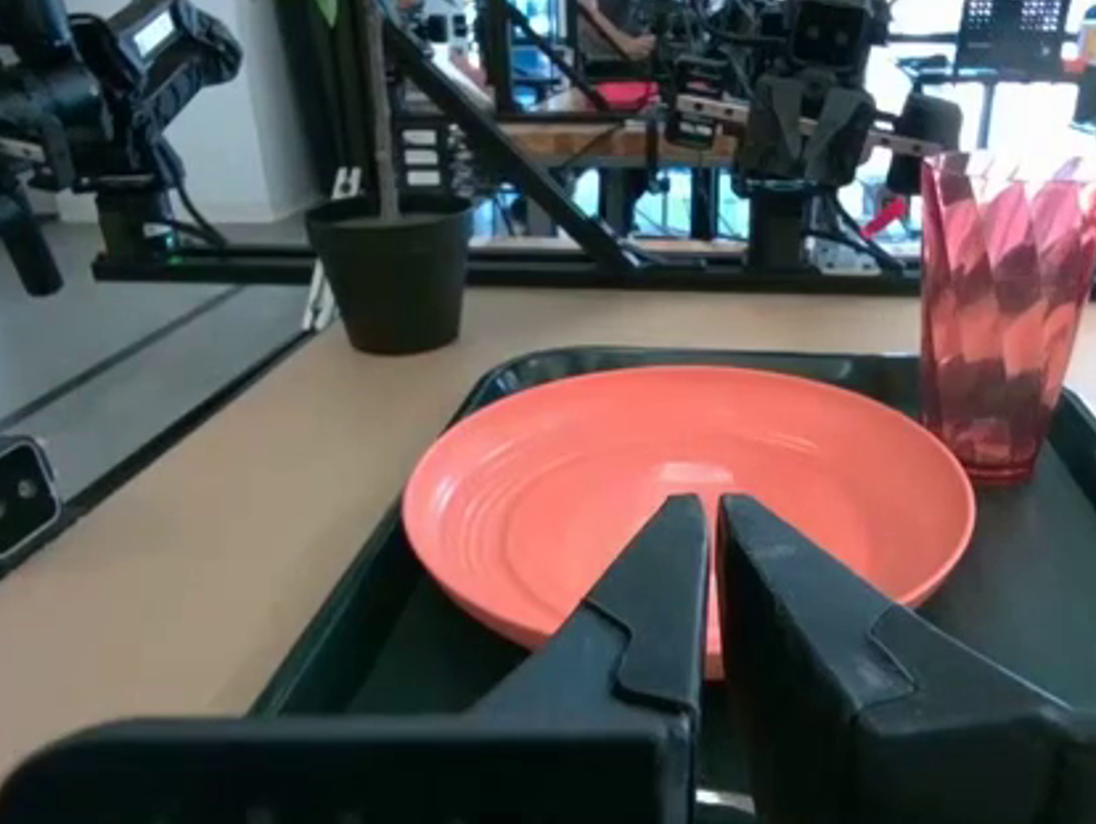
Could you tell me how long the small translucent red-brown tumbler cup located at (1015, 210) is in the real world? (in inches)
6.5
